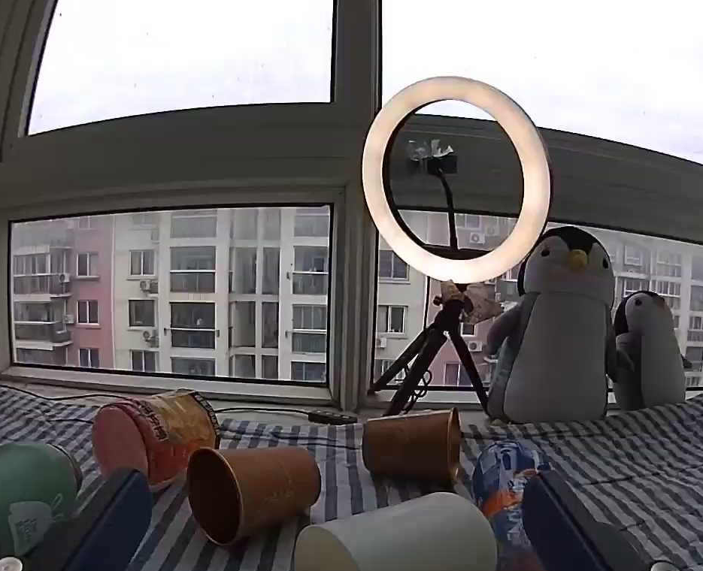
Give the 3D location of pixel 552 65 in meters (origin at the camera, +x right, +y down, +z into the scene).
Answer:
(0.355, -0.399, 0.706)

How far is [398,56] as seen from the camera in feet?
2.311

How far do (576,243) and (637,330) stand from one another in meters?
0.177

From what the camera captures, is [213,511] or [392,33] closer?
[213,511]

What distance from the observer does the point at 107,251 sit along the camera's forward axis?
2.399 feet

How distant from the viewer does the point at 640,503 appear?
0.325m

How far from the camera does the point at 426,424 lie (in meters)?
0.396

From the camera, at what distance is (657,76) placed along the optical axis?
70.5 centimetres

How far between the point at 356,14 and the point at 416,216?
13.95 inches

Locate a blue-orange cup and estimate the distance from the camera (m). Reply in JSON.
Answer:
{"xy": [508, 487], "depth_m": 0.265}

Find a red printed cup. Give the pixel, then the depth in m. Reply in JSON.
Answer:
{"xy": [156, 436], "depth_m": 0.329}

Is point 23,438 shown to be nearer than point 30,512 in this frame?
No

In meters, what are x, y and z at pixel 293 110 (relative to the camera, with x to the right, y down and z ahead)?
(-0.084, -0.263, 0.656)

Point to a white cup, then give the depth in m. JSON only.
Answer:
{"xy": [397, 570], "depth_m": 0.182}

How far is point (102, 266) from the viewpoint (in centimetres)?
73.3

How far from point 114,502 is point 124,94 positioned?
79.0cm

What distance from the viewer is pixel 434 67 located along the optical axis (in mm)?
706

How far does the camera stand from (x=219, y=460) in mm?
298

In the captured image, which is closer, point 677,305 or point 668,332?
point 668,332

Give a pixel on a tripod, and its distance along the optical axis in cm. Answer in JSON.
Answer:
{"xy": [449, 316], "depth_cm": 59.3}

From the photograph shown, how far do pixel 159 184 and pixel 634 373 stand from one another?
0.779 metres
